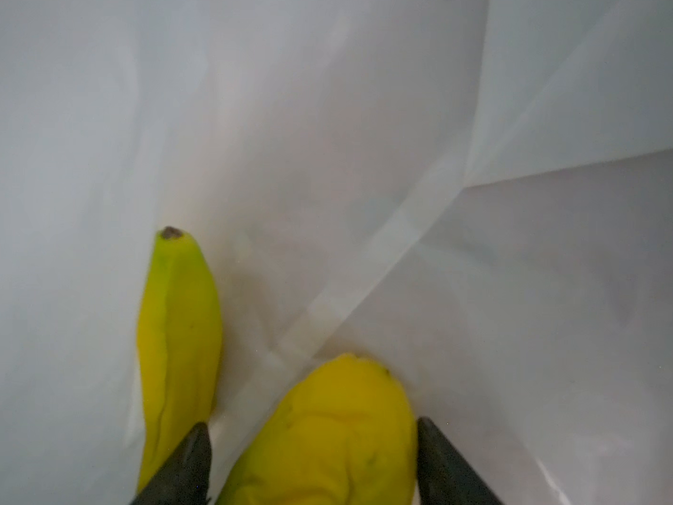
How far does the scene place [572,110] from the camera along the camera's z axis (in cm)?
9.0

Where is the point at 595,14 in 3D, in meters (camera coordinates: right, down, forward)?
(0.065, -0.056, 0.087)

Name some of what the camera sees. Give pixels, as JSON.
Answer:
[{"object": "banana", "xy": [180, 330]}, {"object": "yellow fruit", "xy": [328, 424]}]

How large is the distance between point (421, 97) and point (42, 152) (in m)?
0.205

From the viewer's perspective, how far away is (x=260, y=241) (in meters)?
0.123

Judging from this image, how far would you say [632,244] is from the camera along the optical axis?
8.9 centimetres

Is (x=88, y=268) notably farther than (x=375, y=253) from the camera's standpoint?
Yes

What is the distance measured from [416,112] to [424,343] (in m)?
0.069

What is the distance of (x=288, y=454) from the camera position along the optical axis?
0.073m

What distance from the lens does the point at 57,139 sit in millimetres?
162

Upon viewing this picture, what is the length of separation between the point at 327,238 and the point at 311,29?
70mm

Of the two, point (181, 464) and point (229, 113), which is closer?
point (181, 464)

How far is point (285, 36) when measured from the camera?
11.6 centimetres

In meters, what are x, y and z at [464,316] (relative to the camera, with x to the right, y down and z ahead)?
(0.039, 0.018, 0.103)

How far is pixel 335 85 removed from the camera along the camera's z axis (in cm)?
11.1

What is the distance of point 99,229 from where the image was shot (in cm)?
15.4

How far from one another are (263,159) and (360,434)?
92mm

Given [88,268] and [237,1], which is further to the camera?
[88,268]
